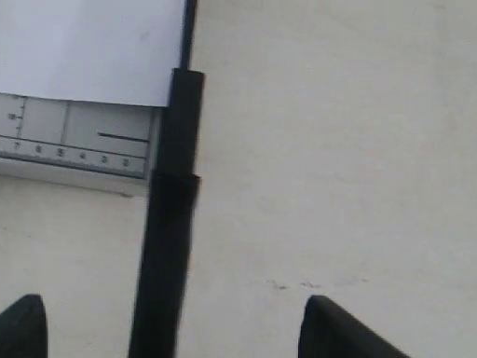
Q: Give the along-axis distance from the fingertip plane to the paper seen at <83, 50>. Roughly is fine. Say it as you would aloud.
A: thirteen centimetres
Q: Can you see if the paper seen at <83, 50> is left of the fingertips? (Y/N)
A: Y
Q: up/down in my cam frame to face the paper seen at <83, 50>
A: up
